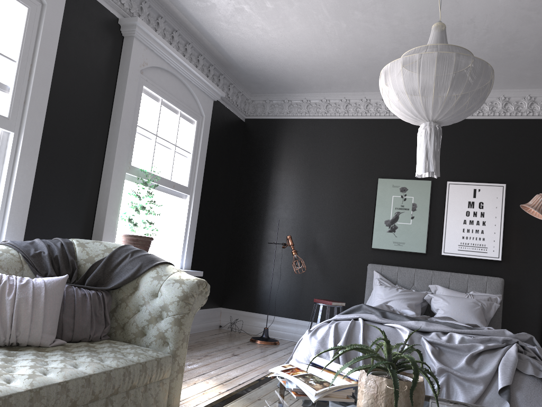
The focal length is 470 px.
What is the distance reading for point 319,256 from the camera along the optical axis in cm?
724

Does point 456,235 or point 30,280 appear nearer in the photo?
point 30,280

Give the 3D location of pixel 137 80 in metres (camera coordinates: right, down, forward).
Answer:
(-1.43, -1.43, 5.05)

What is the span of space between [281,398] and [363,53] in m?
5.04

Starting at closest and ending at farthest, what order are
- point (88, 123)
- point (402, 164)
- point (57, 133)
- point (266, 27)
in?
1. point (57, 133)
2. point (88, 123)
3. point (266, 27)
4. point (402, 164)

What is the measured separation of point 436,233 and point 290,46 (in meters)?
3.29

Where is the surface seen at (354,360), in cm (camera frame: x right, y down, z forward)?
(30, 53, 169)

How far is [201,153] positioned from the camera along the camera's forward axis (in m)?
6.44

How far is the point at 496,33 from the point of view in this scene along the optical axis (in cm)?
515

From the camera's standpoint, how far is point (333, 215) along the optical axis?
725 centimetres

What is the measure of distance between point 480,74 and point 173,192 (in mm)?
3997

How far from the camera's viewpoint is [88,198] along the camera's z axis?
468 centimetres

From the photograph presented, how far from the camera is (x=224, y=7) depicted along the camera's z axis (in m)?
5.28

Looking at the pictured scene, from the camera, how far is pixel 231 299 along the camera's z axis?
7.63 m

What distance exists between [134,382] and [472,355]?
8.87ft

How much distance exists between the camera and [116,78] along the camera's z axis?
16.2 feet

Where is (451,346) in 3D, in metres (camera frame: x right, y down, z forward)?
(1.53, 1.13, 3.97)

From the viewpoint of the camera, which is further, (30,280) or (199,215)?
(199,215)

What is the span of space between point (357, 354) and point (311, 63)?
4.05 metres

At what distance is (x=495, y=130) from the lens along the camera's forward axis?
663 centimetres

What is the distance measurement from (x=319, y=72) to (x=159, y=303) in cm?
453

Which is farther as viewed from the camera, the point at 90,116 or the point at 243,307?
the point at 243,307

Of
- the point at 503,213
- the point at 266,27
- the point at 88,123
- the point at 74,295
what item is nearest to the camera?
the point at 74,295
